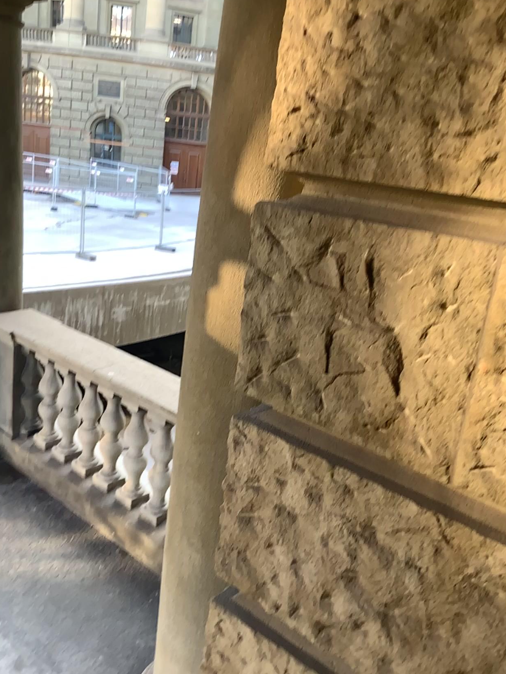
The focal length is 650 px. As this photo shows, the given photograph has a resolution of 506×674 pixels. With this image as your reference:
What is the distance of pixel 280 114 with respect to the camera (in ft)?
4.32

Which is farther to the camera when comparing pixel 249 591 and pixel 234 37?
pixel 234 37

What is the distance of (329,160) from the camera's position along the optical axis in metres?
1.27

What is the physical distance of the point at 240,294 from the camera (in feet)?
6.06

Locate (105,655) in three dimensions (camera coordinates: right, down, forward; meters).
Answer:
(-0.67, 1.46, 3.00)

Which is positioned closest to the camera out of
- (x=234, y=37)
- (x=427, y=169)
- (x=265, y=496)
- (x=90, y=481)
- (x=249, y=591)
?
(x=427, y=169)

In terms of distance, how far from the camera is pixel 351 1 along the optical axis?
46.8 inches

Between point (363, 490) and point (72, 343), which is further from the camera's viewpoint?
point (72, 343)

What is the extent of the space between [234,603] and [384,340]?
2.88 feet

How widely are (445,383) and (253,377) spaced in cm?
46

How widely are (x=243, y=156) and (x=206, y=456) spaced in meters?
0.98

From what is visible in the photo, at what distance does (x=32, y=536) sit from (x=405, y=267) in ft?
10.7

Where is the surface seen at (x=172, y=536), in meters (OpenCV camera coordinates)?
(-0.29, 0.72, 2.35)

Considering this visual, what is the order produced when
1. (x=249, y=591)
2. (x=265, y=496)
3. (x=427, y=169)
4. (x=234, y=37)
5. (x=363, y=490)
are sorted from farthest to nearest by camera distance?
(x=234, y=37), (x=249, y=591), (x=265, y=496), (x=363, y=490), (x=427, y=169)

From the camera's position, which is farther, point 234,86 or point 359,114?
point 234,86

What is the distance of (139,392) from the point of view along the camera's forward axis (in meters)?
3.54

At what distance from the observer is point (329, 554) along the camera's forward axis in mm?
1420

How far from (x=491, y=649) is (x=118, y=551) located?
286 cm

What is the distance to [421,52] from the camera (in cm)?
111

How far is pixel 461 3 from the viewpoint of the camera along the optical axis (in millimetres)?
1066

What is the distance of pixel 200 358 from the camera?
212 cm

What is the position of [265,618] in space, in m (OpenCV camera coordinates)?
(0.03, 0.70, 1.64)

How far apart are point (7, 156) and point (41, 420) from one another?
5.83ft
